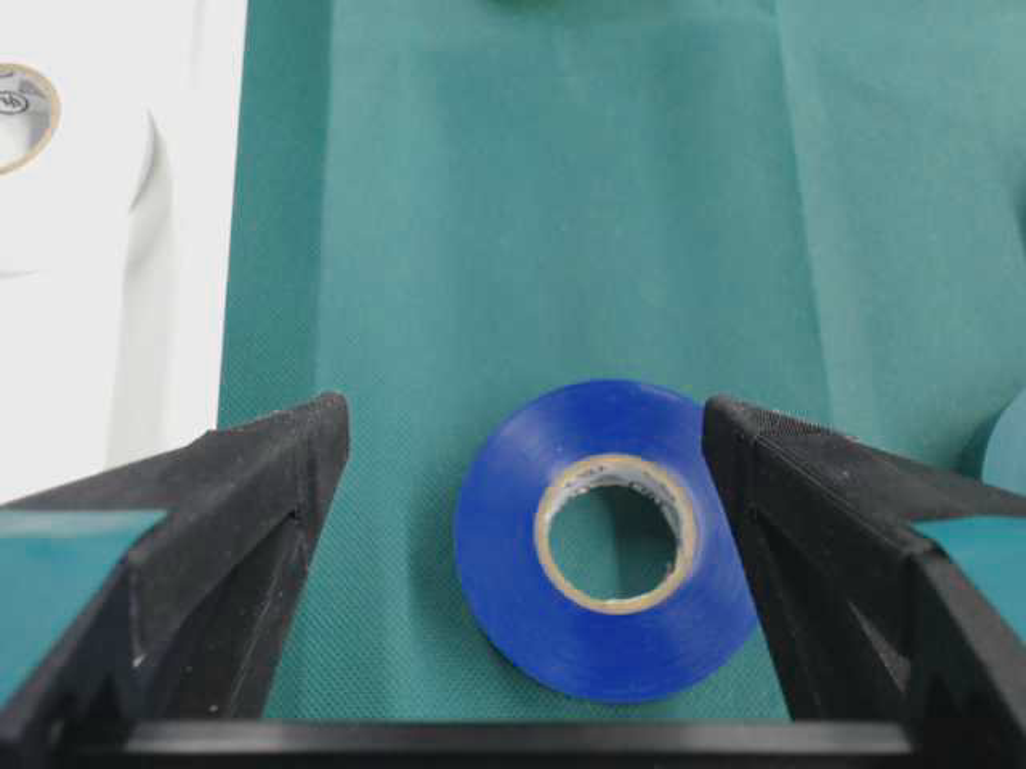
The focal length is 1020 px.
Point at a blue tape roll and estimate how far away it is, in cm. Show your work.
Location: (593, 433)
Edges: (554, 392), (634, 700)
Apparent span = √((634 − 554)² + (700 − 392)²) = 318 px
True span ≈ 7.3 cm
Distance from the camera = focal length × true span ÷ apparent span = 1020 × 7.3 ÷ 318 = 23.4 cm
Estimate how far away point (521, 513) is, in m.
0.24
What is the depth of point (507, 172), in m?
0.29
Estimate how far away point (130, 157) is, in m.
0.28
